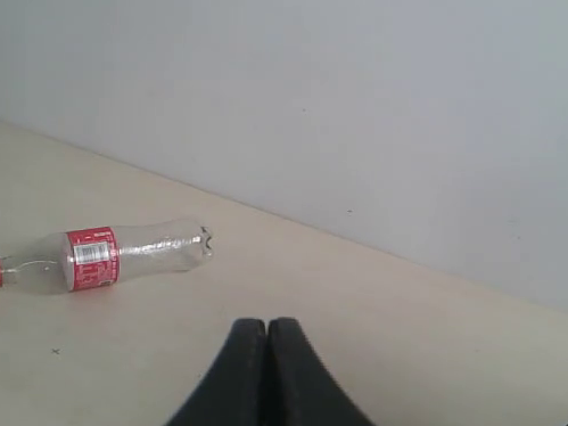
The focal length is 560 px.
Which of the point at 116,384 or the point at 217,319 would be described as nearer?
the point at 116,384

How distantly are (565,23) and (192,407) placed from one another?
646mm

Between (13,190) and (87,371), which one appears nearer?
(87,371)

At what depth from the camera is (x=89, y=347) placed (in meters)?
0.525

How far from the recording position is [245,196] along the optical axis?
83.8 cm

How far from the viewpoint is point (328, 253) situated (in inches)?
29.94

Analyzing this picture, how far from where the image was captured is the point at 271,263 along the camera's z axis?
711 millimetres

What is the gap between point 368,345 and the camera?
1.994 ft

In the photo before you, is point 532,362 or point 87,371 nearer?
point 87,371

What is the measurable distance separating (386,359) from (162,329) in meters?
0.234

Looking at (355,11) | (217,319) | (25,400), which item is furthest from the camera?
(355,11)

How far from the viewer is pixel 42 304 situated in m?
0.564

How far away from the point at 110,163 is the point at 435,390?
58.2 cm

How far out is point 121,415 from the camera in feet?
1.534

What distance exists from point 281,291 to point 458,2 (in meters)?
0.380

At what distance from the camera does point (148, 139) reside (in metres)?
0.857

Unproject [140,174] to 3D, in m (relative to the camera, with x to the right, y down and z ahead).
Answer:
(-0.223, -0.059, 0.864)

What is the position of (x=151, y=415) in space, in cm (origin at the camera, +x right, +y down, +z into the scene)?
(-11.1, 16.9, 47.2)

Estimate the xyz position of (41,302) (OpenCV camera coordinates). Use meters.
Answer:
(-0.247, 0.091, 0.567)

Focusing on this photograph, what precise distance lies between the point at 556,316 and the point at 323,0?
0.490m

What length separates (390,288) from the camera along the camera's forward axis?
711 millimetres

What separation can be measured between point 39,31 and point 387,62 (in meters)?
0.530

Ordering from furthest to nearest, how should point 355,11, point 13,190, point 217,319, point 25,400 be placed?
point 13,190
point 355,11
point 217,319
point 25,400
